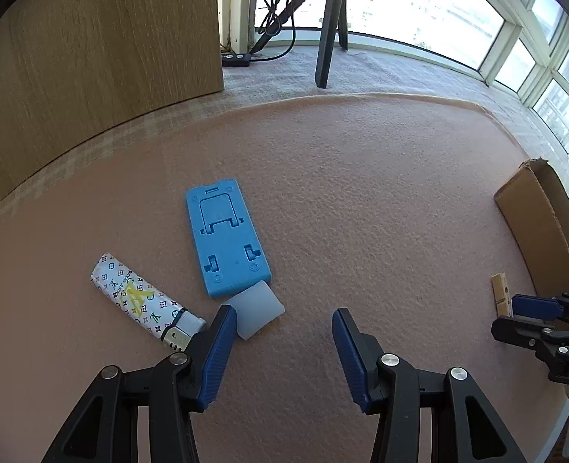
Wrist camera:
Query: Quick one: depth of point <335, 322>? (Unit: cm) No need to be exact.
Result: 11
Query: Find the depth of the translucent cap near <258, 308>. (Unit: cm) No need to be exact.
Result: 12
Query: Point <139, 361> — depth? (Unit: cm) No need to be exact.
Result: 11
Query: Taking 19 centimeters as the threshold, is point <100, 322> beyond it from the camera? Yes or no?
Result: no
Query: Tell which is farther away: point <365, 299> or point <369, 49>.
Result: point <369, 49>
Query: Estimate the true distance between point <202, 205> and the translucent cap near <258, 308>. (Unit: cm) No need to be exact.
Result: 8
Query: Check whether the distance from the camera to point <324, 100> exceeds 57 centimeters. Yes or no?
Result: no
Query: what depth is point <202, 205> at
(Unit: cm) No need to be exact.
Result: 15
